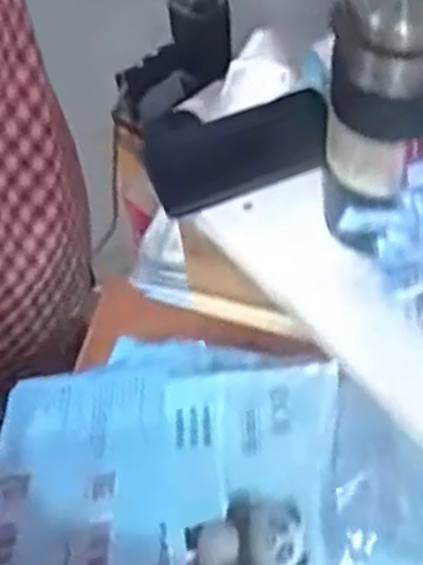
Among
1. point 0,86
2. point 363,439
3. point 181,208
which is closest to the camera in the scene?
point 363,439

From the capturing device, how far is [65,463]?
2.364 ft

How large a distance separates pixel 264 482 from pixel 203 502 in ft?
0.157

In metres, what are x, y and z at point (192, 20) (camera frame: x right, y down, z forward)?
(-0.020, -0.339, 1.239)

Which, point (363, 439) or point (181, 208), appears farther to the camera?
point (181, 208)

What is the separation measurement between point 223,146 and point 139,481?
27.9cm

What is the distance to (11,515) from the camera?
2.332 ft

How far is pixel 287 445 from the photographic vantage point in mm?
660

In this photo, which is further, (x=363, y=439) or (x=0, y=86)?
(x=0, y=86)

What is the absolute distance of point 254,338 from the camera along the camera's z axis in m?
0.795

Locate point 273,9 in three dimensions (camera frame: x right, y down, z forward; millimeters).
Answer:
(129, -529, 1833)

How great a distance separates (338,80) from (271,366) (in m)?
0.228

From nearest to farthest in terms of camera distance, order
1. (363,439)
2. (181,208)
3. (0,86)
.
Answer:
(363,439) < (181,208) < (0,86)

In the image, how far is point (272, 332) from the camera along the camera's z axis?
2.582ft

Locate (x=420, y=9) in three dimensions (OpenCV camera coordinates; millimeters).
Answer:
(123, -156, 529)

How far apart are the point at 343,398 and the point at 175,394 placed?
13.5cm

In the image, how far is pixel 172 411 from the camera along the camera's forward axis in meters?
0.690

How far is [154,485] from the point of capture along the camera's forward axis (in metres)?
0.669

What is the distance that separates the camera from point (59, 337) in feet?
3.069

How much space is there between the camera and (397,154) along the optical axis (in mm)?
592

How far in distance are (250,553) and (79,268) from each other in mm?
413

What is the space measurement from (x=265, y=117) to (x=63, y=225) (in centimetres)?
24.6
